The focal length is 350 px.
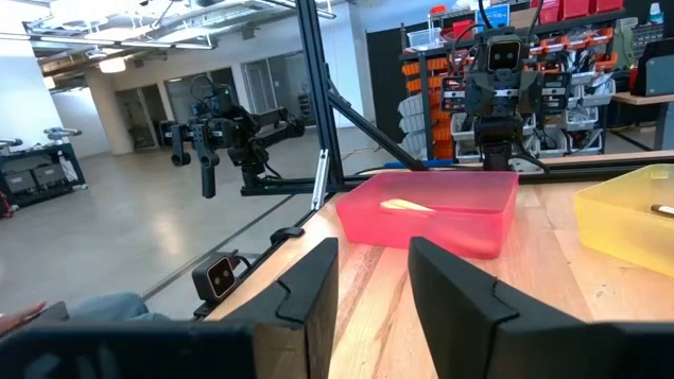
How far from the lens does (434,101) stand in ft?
8.51

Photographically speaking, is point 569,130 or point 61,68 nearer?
point 569,130

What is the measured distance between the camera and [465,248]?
0.45 meters

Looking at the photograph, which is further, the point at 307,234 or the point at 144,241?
the point at 144,241

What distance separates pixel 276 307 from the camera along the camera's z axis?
0.205ft

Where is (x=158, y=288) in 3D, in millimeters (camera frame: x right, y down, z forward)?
(-1097, 608, 2101)

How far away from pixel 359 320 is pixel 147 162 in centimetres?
583.1

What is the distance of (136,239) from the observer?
2957 millimetres

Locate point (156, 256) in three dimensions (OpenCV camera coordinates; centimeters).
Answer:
(-135.8, 50.4, 257.4)

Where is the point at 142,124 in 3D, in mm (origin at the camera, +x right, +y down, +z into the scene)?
(-2988, -995, 5270)

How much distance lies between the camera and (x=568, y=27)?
6.232ft

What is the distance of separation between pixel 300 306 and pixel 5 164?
5.54m

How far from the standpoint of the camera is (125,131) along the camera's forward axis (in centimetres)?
522.8

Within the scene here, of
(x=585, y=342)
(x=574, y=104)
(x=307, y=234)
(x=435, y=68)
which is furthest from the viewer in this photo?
(x=435, y=68)

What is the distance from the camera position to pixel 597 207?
0.40 metres

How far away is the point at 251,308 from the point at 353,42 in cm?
542.5

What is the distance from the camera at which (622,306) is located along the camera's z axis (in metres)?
0.33

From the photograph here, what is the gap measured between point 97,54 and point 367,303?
5.95 metres

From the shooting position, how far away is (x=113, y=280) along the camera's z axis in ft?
7.59

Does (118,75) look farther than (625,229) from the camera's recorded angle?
Yes

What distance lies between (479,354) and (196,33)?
5.76 metres

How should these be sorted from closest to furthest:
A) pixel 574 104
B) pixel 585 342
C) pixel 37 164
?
pixel 585 342 < pixel 574 104 < pixel 37 164

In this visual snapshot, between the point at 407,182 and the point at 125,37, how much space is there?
18.363ft
